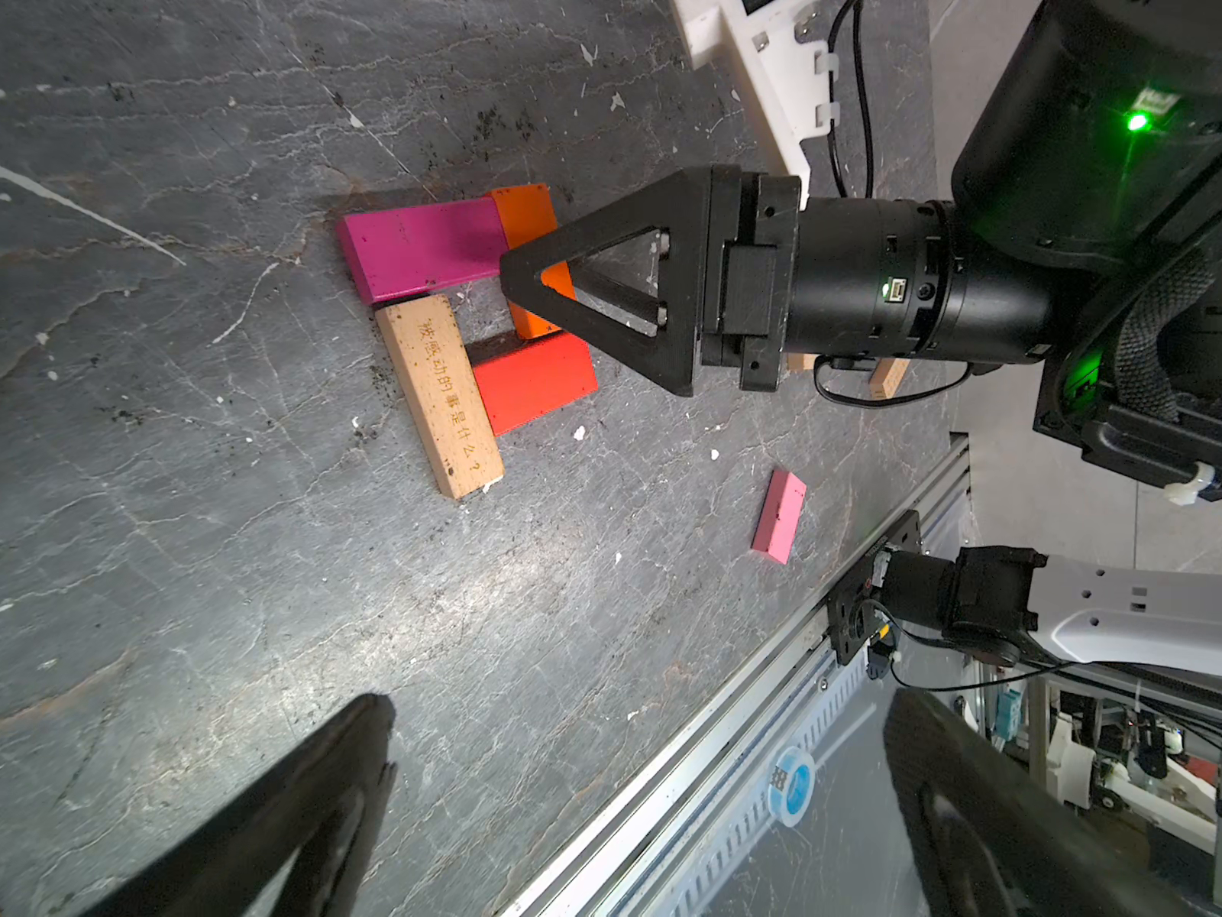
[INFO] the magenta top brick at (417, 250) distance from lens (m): 0.196
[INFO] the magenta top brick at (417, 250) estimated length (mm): 61
